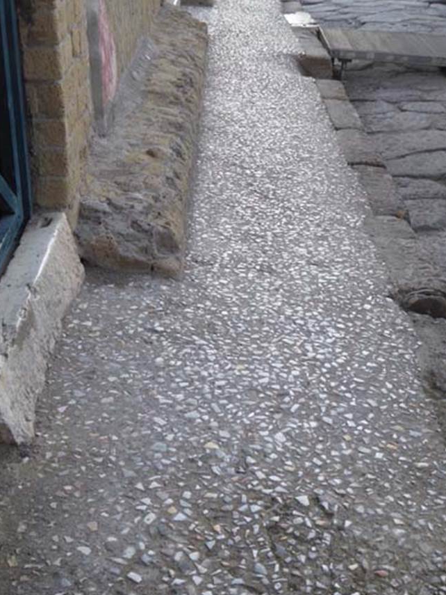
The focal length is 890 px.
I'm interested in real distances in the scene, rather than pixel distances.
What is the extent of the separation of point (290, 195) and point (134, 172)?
0.80m

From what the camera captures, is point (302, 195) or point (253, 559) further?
point (302, 195)

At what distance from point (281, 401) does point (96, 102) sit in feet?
5.15

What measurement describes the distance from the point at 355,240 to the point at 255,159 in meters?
1.07

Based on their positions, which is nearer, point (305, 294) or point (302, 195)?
point (305, 294)

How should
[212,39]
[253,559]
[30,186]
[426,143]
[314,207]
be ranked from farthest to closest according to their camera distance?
[212,39] → [426,143] → [314,207] → [30,186] → [253,559]

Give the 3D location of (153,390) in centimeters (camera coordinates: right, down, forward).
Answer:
(-17, 23, 221)

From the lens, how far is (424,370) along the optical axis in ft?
7.95

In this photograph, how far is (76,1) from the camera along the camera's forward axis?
2.82 m

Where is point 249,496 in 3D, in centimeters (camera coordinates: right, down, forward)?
(5, 42, 187)

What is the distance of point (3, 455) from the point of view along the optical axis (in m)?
1.91

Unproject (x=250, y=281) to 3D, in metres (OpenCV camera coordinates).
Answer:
(0.09, -0.05, 2.88)

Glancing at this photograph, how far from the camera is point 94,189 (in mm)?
2939

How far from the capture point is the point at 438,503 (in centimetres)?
190

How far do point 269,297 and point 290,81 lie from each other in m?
3.27

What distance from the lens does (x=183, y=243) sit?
303 centimetres

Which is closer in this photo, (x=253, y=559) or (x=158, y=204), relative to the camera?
(x=253, y=559)

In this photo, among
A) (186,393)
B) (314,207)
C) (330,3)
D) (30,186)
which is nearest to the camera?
(186,393)

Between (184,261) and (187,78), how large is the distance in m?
2.08

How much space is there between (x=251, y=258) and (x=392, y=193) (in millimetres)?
1045

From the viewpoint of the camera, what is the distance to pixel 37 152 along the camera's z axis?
2616 mm

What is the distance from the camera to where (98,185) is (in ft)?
9.76

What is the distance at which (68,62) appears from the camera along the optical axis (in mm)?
2671
